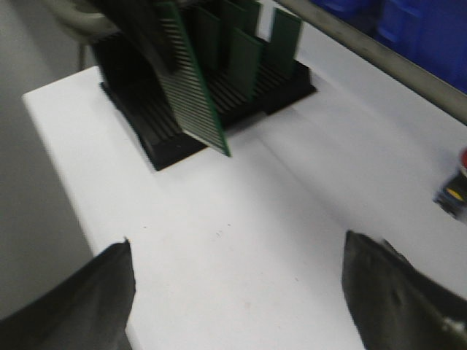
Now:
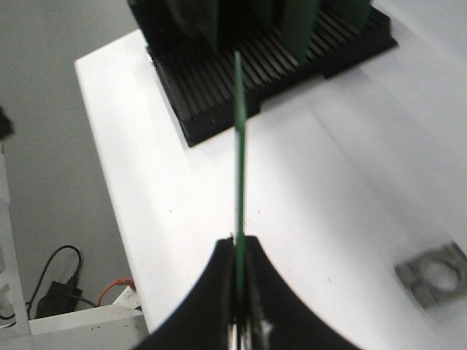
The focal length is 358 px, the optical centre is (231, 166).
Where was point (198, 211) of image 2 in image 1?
[171, 225]
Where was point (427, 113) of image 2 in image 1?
[345, 140]
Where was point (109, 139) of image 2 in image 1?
[71, 167]
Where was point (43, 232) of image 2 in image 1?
out of view
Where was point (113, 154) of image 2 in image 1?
[76, 181]
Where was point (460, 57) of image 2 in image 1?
[362, 101]
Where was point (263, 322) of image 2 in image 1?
on the gripper
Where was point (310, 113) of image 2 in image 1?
[259, 140]
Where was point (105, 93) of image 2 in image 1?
[60, 125]
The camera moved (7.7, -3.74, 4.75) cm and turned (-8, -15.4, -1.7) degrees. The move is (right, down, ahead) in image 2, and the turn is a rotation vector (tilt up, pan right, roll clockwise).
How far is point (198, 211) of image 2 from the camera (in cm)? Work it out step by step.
In image 1: (171, 225)
Lens distortion: small
With the camera's turn undone = (171, 225) rotated by (8, 15.4, 1.7) degrees = (267, 174)
Shift in x = 267 - 198 = 69 px
Pixels from centre = 267 - 231 = 36 px
Depth = (focal length * move right - pixels from centre * move ahead) / shift = (358 * 7.7 - 36 * 4.75) / 69 = (2756.6 - 171) / 69 = 2585.6 / 69 = 37.5 cm
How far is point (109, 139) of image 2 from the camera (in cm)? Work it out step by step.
In image 1: (71, 167)
Lens distortion: small
With the camera's turn undone = (71, 167) rotated by (8, 15.4, 1.7) degrees = (176, 115)
Shift in x = 176 - 109 = 67 px
Pixels from centre = 176 - 231 = -55 px
Depth = (focal length * move right - pixels from centre * move ahead) / shift = (358 * 7.7 - (-55) * 4.75) / 67 = (2756.6 - (-261.25)) / 67 = 3017.85 / 67 = 45.0 cm
